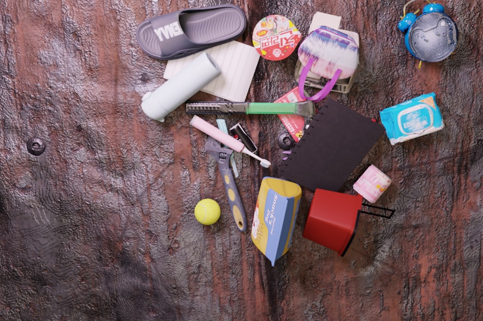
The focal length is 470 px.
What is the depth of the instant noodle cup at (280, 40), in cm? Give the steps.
Opposite edges: (252, 37), (301, 37)
True span across the view: about 11.6 cm
Apparent span = 301 - 252 = 49 px
Distance from the camera = focal length * true span / apparent span = 470 * 11.6 / 49 = 111.3 cm
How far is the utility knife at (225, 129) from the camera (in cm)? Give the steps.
Opposite edges: (219, 118), (237, 177)
True span across the view: about 15.8 cm
Apparent span = sqrt((237 - 219)^2 + (177 - 118)^2) = 62 px
Distance from the camera = focal length * true span / apparent span = 470 * 15.8 / 62 = 119.8 cm
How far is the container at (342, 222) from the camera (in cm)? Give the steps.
Opposite edges: (318, 188), (388, 218)
True span across the view: about 18.5 cm
Apparent span = sqrt((388 - 318)^2 + (218 - 188)^2) = 76 px
Distance from the camera = focal length * true span / apparent span = 470 * 18.5 / 76 = 114.4 cm
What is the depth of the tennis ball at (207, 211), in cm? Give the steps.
Opposite edges: (207, 198), (207, 225)
True span across the view: about 6.8 cm
Apparent span = 225 - 198 = 27 px
Distance from the camera = focal length * true span / apparent span = 470 * 6.8 / 27 = 118.4 cm
